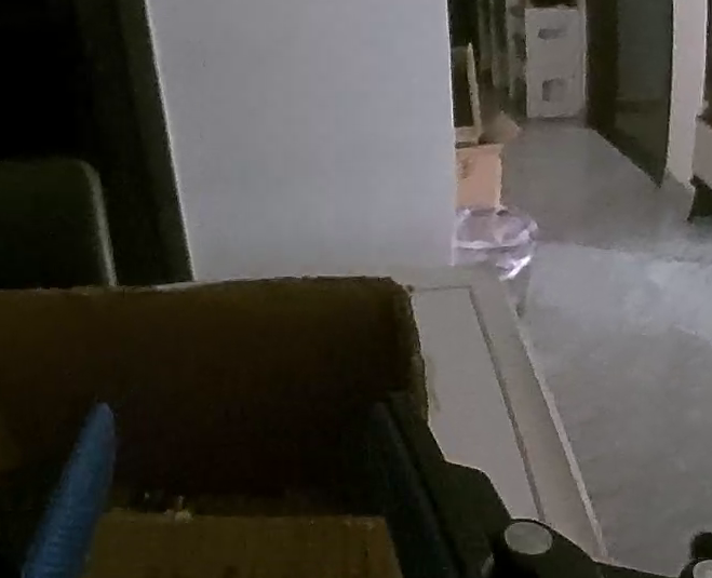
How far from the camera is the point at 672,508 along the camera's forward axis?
1227mm

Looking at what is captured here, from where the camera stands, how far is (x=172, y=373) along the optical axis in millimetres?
335

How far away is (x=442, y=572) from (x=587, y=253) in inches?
87.37

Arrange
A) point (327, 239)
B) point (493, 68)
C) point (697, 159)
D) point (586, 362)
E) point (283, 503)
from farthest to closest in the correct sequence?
point (493, 68) → point (697, 159) → point (586, 362) → point (327, 239) → point (283, 503)

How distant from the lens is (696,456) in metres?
1.339

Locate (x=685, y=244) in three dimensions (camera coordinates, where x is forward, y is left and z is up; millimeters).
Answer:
(2149, -1171, 130)

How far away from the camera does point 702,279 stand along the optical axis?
194.9 centimetres

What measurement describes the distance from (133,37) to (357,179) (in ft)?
1.817

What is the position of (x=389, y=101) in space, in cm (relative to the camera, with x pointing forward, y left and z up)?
(132.4, -7.4, 37.9)

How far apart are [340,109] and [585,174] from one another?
1.741 metres

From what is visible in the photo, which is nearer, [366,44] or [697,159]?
[366,44]

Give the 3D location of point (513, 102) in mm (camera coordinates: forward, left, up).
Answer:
(3494, -888, 997)

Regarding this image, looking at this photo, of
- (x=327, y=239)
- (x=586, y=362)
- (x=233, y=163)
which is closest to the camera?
(x=233, y=163)

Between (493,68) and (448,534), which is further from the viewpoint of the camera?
(493,68)

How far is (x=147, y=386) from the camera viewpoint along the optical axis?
340mm

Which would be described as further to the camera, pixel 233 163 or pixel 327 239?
pixel 327 239

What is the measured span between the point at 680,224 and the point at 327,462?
7.519 ft

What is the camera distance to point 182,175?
4.499ft

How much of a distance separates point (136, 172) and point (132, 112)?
0.459 ft

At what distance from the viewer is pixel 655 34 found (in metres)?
2.537

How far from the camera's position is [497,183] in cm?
187.0

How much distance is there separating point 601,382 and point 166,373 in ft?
4.754

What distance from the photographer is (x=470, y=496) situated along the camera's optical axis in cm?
8.9
